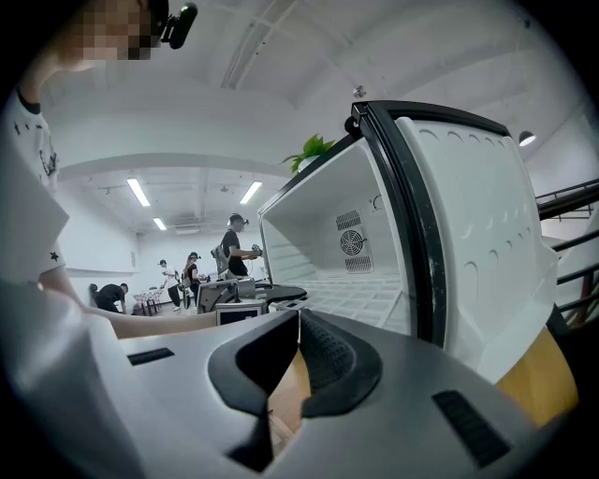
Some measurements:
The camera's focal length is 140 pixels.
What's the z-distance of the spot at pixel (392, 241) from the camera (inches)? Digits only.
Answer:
13.4
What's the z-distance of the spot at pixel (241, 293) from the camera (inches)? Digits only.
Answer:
7.7
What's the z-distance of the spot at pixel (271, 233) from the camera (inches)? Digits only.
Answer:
18.2
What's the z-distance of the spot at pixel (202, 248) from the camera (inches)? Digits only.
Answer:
178.6
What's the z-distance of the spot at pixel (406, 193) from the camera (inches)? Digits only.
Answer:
4.7
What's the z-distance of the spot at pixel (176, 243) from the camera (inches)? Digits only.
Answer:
159.6
